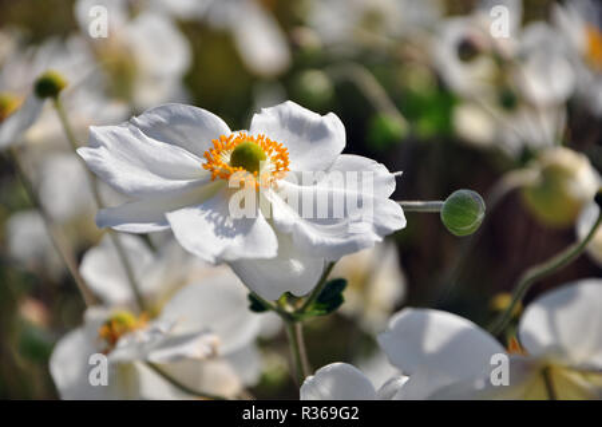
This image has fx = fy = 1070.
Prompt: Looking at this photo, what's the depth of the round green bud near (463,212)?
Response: 23.3 cm.

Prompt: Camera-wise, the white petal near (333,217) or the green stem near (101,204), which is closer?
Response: The white petal.

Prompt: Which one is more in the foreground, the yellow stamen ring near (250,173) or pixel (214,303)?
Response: The yellow stamen ring near (250,173).

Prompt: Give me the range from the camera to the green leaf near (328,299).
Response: 24.9 cm.

